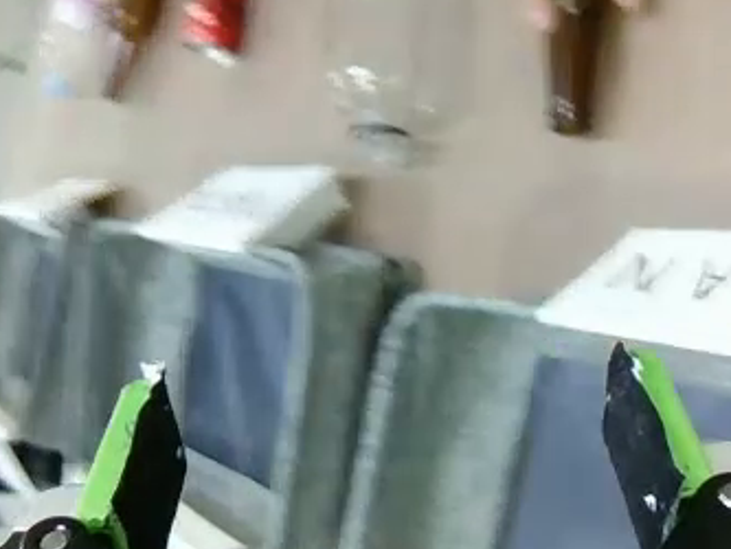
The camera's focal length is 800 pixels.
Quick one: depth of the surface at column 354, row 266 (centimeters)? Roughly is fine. Its depth is about 50 centimeters.
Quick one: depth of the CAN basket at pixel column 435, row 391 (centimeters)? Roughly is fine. Its depth is about 45 centimeters.
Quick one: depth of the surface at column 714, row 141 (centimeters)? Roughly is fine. Its depth is about 40 centimeters.
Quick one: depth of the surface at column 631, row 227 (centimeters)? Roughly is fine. Its depth is about 43 centimeters.
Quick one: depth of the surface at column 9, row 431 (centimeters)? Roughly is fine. Its depth is about 72 centimeters.
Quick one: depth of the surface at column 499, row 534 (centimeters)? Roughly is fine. Its depth is about 46 centimeters.
